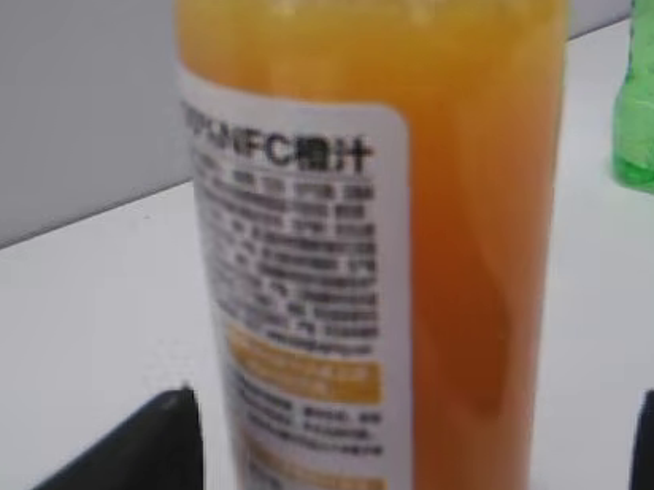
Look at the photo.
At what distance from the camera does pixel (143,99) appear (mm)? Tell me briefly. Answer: Seen from the camera, pixel (143,99) lies at a depth of 352mm.
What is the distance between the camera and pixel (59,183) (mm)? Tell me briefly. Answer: The camera sees pixel (59,183) at a depth of 346mm.
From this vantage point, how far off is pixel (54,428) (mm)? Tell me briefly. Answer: From where the picture was taken, pixel (54,428) is about 242mm away.
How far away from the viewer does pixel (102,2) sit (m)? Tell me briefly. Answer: The z-distance from the camera to pixel (102,2) is 0.322m.
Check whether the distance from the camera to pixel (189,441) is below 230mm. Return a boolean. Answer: true
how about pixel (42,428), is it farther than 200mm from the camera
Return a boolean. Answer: true
